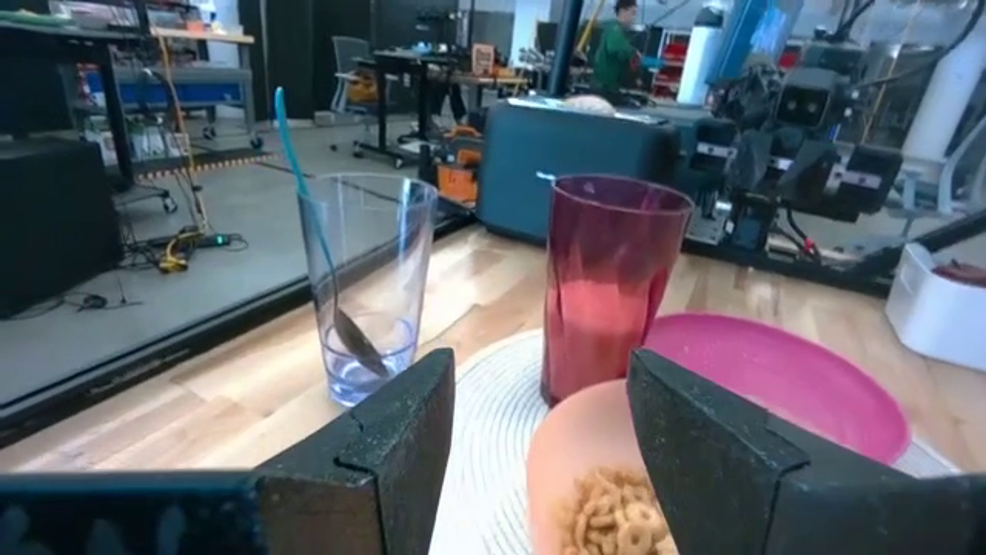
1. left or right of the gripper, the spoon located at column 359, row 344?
left
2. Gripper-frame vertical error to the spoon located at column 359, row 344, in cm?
down by 9.3 cm
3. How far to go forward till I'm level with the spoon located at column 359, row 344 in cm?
about 19.3 cm
